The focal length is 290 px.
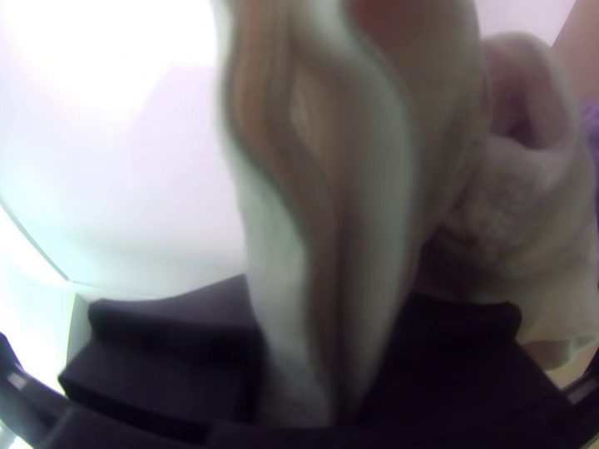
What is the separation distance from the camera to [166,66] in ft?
1.18

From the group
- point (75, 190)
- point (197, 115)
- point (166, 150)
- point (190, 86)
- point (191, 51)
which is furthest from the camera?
point (75, 190)

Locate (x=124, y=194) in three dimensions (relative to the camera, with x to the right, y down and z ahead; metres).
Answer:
(-0.437, -0.061, 0.614)

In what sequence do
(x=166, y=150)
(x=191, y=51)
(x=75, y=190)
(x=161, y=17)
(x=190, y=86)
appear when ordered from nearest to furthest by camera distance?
(x=161, y=17), (x=191, y=51), (x=190, y=86), (x=166, y=150), (x=75, y=190)

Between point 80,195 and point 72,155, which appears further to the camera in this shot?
point 80,195

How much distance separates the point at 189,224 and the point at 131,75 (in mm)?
431

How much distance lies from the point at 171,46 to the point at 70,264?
116.5 cm

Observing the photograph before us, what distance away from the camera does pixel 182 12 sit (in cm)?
29.0

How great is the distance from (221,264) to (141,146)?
1.654ft

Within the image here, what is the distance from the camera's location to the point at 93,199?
623 mm

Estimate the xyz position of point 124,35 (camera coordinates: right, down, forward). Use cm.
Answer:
(-27.2, -27.5, 30.0)

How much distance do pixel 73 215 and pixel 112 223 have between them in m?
0.15

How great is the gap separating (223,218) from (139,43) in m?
0.46

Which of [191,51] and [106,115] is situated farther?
[106,115]

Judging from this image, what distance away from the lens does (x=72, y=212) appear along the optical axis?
0.67 meters

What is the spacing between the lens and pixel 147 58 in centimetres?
34.2

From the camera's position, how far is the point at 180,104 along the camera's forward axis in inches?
16.70

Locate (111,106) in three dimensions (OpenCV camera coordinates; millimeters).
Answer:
(-348, -202, 405)

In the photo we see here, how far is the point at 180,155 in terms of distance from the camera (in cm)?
52.3

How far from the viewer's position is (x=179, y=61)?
1.172 ft

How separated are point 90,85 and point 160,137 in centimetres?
17.8

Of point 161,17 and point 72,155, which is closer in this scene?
point 161,17

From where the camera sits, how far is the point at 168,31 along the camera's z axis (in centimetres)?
31.1
